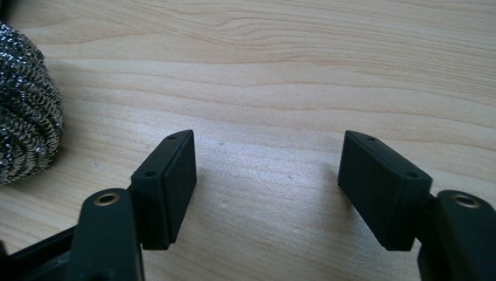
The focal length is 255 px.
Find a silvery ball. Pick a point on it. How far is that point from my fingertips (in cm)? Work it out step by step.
Where the fingertips would meet: at (267, 155), depth ≈ 11.2 cm
Silvery ball: at (26, 105), depth ≈ 9.2 cm
Forward = object depth − fingertip depth = 9.2 − 11.2 = -2.0 cm
Right of the fingertips ≈ -8.9 cm
Down from the fingertips ≈ -1.9 cm
Total distance = √(forward² + right² + down²) = √((-2.0)² + (-8.9)² + (-1.9)²) = 9.3 cm
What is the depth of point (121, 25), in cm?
15.4
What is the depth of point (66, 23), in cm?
15.4
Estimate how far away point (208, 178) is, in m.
0.108
